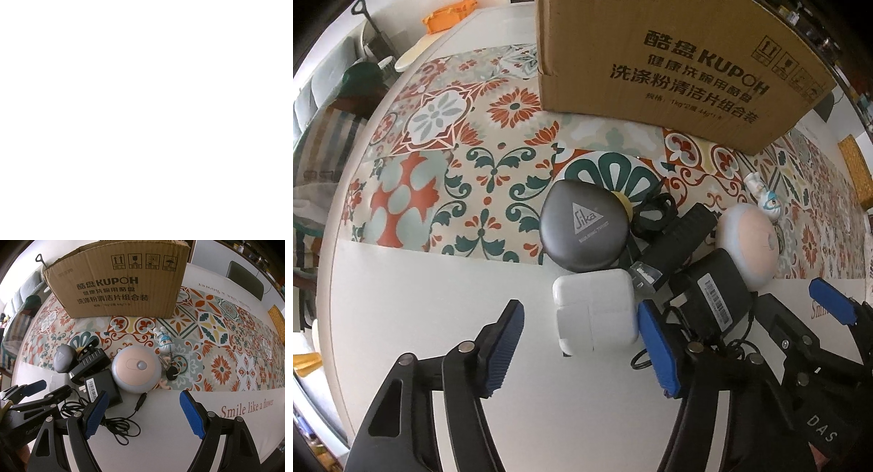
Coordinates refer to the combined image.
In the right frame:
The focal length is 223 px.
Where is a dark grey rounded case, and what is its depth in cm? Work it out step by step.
Location: (583, 232)
Endpoints: (567, 270), (598, 186)
Size in pixels = sqrt((598 - 567)^2 + (270 - 186)^2) = 90 px
True size: about 5.2 cm
Depth = focal length * true size / size in pixels = 223 * 5.2 / 90 = 12.9 cm
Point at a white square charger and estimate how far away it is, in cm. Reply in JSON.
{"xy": [594, 316], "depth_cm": 11.1}
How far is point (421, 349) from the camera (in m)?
0.122
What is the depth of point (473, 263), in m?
0.139
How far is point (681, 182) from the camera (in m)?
0.165
